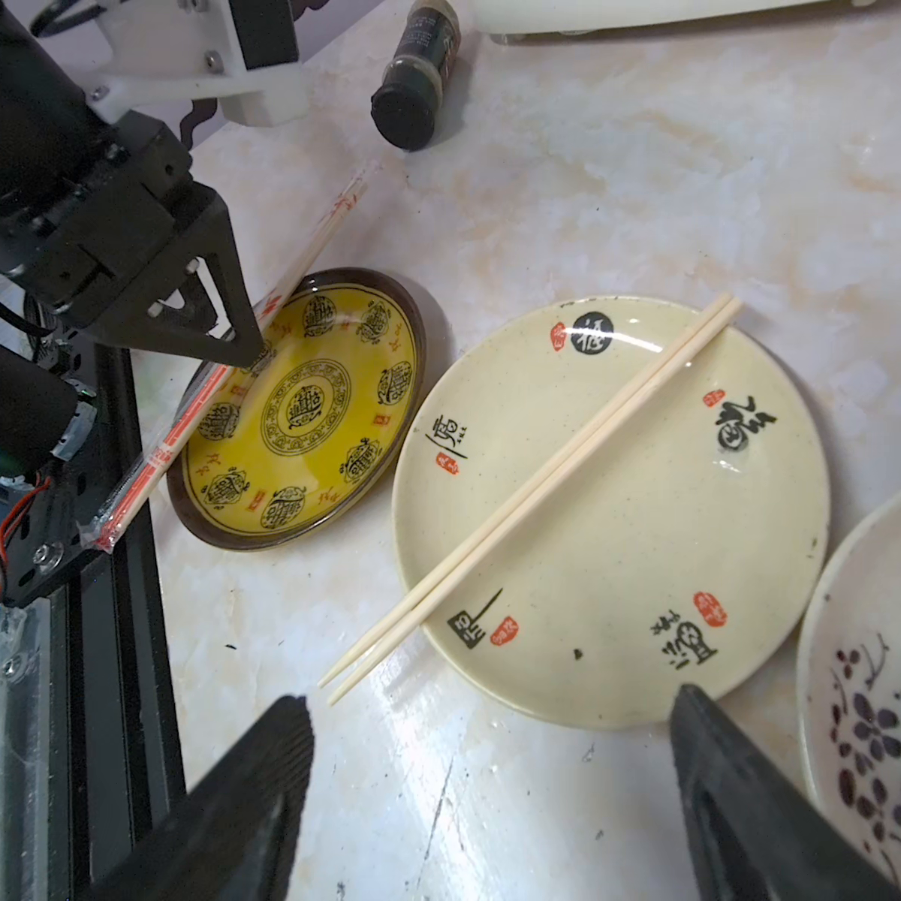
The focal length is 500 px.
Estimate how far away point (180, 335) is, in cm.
21.6
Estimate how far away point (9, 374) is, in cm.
27.5
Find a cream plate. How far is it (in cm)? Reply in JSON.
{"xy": [649, 586], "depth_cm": 17.2}
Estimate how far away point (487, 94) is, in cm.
34.9
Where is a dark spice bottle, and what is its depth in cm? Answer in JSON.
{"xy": [408, 95], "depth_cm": 32.1}
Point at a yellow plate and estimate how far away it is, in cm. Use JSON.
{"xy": [293, 442], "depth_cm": 25.9}
